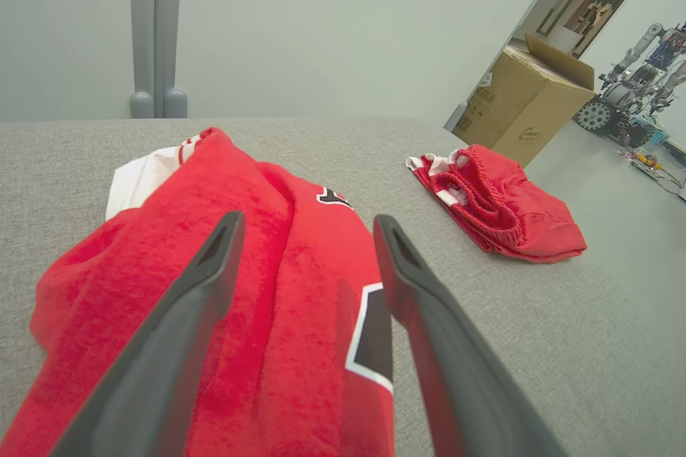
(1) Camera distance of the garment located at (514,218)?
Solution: 0.259 meters
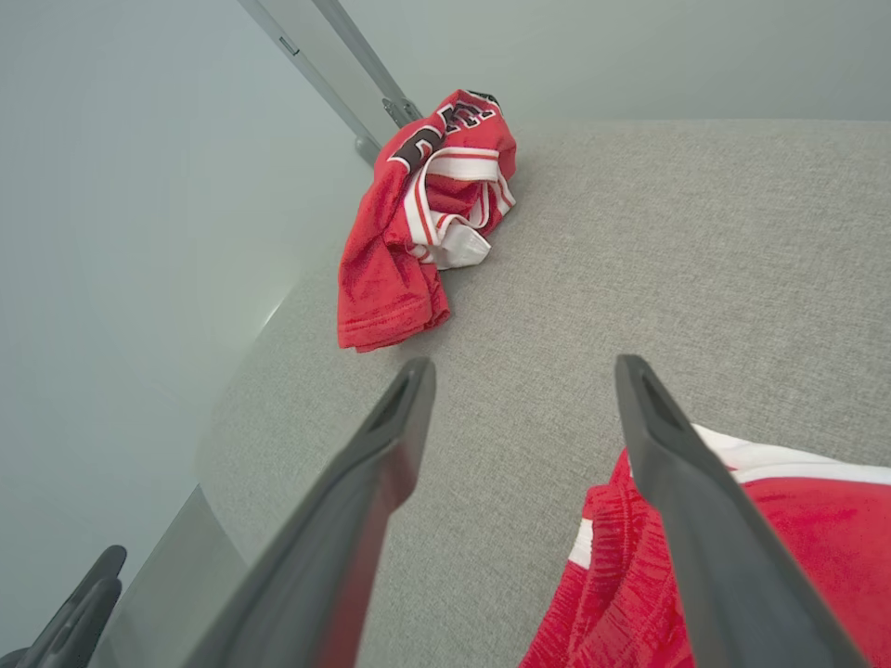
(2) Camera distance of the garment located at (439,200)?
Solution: 0.307 meters
